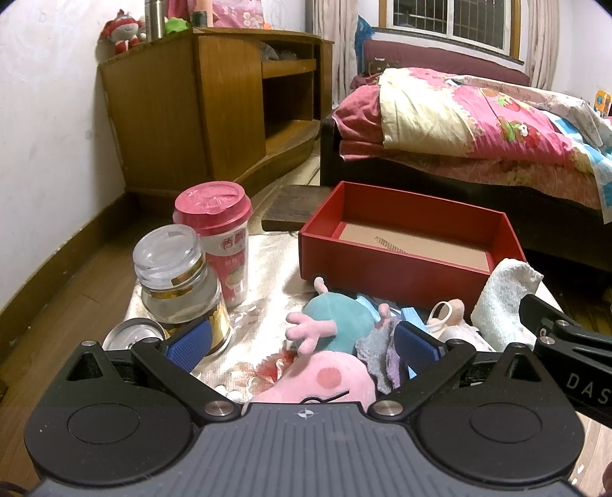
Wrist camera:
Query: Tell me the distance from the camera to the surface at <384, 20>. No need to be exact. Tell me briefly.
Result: Estimated at 207 cm.
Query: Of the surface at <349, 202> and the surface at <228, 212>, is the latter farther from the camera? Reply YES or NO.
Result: NO
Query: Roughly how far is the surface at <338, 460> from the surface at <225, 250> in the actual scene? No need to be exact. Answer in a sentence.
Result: That's roughly 25 cm.
